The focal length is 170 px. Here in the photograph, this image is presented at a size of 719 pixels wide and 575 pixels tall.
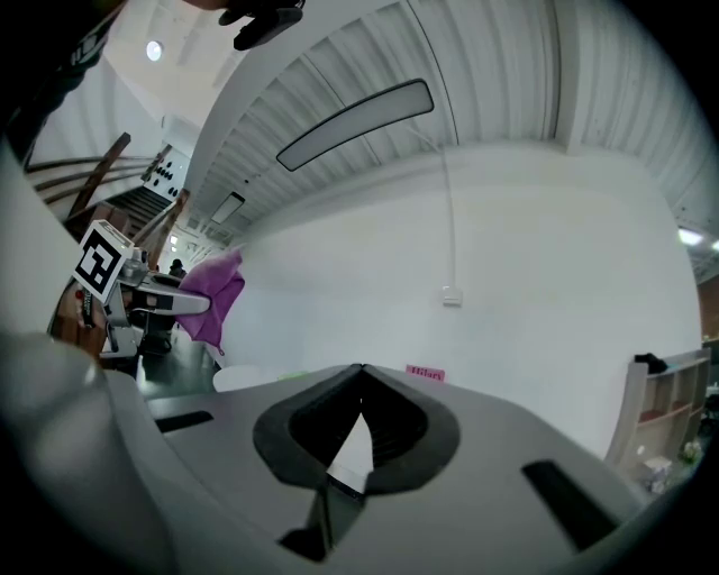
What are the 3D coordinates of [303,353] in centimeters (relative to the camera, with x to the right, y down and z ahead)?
(-40.6, 48.2, 107.9)

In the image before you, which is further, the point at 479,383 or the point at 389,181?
the point at 389,181

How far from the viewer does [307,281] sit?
1309 mm

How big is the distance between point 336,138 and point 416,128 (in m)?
0.66

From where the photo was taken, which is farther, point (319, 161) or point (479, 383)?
point (319, 161)

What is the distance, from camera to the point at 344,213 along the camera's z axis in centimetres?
139.1

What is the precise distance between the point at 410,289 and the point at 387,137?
1272 millimetres

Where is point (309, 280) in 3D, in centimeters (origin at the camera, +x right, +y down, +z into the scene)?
(-42.3, -2.2, 130.0)

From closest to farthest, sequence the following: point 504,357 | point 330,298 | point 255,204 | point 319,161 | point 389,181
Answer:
point 504,357
point 330,298
point 389,181
point 319,161
point 255,204

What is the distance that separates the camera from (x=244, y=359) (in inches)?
55.55

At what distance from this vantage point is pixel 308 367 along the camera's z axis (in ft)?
3.35

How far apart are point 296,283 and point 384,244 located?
80.5cm

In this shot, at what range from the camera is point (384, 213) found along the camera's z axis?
1170mm

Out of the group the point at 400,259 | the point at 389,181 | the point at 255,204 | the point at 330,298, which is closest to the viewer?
the point at 400,259

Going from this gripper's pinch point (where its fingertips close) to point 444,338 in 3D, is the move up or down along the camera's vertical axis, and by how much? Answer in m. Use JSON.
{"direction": "down", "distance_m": 0.205}

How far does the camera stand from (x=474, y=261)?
770mm

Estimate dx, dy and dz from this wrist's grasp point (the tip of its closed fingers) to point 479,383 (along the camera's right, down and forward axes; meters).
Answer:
(0.499, 0.376, 0.471)

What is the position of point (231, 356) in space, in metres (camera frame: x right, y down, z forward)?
(-1.491, 0.838, 1.559)

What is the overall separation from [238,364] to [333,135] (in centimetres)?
219.3

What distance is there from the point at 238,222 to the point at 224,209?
83.9cm

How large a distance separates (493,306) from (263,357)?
1.67 meters

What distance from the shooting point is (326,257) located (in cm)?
129.8

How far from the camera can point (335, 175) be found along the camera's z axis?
162.5cm

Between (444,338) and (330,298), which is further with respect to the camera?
(330,298)

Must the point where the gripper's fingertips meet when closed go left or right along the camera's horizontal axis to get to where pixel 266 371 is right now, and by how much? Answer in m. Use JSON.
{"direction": "left", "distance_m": 0.531}

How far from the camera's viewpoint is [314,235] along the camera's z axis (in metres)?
1.49

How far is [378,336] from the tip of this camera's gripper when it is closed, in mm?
813
